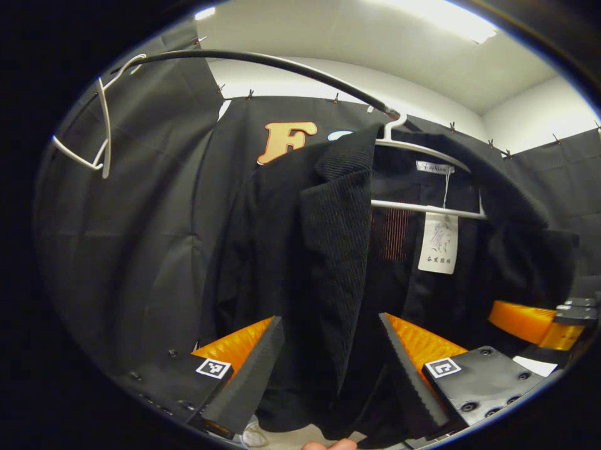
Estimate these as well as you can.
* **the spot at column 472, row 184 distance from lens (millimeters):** 177
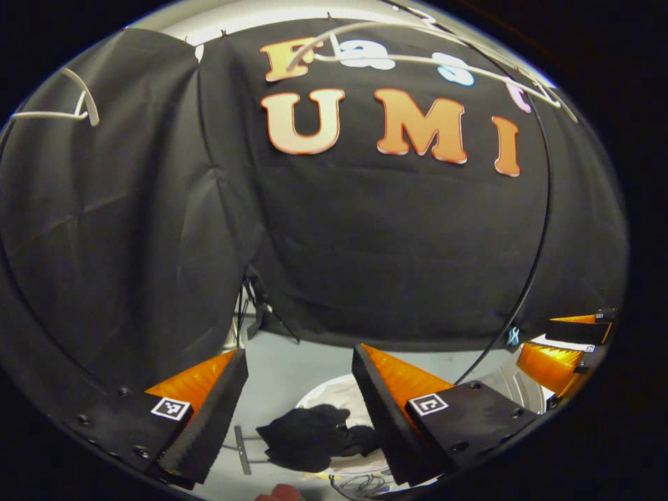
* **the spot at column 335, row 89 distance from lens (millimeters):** 610
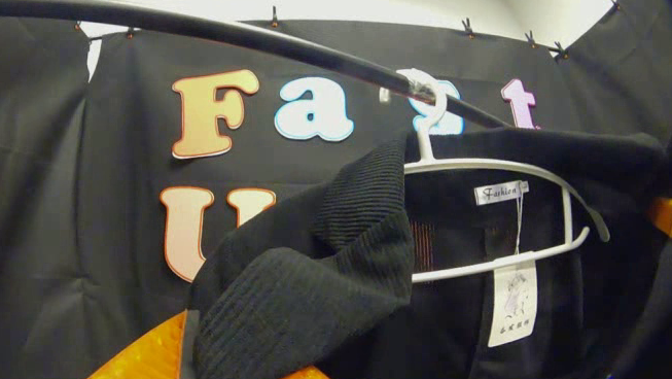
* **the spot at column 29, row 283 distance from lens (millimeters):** 550
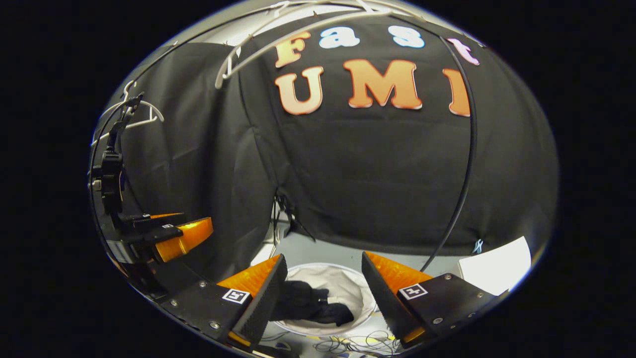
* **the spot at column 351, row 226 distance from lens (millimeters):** 1089
